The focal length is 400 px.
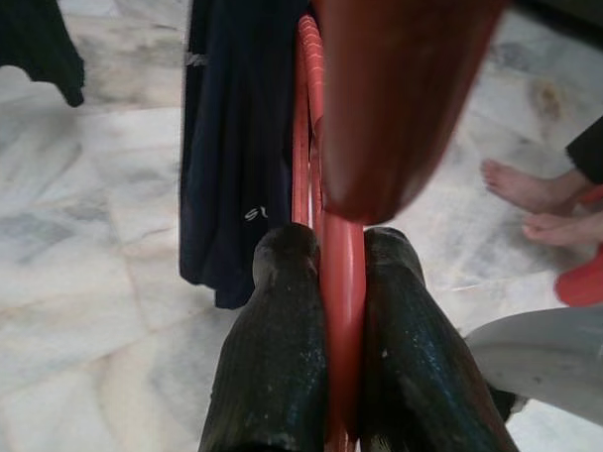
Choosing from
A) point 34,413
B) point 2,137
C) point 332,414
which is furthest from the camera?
point 2,137

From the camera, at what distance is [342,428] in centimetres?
6.4

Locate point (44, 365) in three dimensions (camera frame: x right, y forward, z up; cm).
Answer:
(-45.1, 67.9, -24.4)

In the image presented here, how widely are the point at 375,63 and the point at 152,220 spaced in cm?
82.7

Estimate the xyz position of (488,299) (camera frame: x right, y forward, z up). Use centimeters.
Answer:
(41.0, 86.1, -16.3)

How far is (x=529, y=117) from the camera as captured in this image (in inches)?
44.24

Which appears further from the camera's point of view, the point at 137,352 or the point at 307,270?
the point at 137,352

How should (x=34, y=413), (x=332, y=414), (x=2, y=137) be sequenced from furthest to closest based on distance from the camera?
(x=2, y=137) → (x=34, y=413) → (x=332, y=414)

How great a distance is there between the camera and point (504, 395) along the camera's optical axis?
39.3cm

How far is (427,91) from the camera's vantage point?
77 millimetres

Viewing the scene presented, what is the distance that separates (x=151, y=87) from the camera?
97.4 cm

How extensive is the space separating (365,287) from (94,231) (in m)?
0.85

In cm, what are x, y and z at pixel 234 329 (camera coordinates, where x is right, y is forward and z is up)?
(-1.1, 6.4, -1.7)

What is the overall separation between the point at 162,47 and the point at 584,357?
1.10 meters

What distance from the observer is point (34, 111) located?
2.966 ft

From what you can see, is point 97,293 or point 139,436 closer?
point 139,436

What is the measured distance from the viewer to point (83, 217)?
0.81m

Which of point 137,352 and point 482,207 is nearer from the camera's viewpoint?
point 137,352

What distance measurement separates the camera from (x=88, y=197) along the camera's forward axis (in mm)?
834

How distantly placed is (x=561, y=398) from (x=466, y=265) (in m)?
0.60

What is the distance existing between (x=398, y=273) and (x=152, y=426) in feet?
2.43

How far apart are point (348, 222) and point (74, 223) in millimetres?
865

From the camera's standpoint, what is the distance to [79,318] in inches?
28.41
